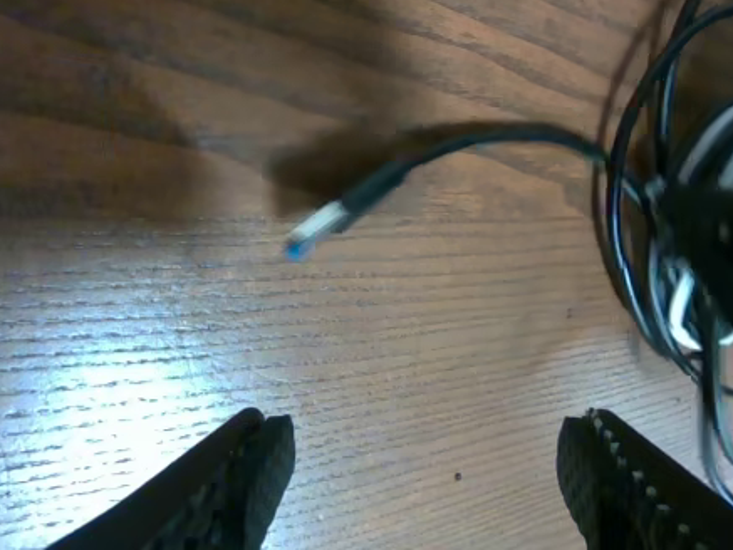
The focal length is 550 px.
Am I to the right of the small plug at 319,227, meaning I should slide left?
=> yep
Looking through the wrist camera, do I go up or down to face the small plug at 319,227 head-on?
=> up
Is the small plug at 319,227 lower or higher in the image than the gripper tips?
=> higher
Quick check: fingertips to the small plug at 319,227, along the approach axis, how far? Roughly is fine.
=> about 56 mm
